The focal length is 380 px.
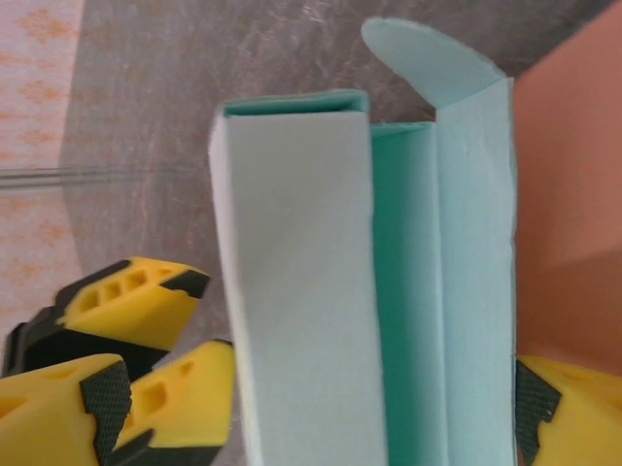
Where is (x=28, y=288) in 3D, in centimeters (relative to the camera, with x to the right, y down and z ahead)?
(-56.8, 11.7, 74.6)

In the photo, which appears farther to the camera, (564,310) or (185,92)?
(185,92)

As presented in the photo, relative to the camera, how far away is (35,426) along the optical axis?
0.209 feet

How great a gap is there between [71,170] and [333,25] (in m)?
0.67

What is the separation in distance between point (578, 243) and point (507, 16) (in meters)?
0.07

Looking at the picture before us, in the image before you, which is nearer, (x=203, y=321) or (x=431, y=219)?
(x=431, y=219)

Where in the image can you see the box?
(293,292)

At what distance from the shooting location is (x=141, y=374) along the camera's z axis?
0.21 metres

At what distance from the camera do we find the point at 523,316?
11.7 centimetres

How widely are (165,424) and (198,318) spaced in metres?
0.20

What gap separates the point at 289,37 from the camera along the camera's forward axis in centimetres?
18.8

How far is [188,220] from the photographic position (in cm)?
31.4

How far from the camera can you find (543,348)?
113 millimetres

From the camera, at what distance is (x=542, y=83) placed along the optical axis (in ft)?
0.35

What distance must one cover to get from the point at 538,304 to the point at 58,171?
893 mm

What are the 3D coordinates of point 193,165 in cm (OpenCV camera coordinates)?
(-9.3, -4.9, 29.1)

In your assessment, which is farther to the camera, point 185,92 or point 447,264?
point 185,92

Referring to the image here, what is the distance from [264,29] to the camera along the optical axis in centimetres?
20.2
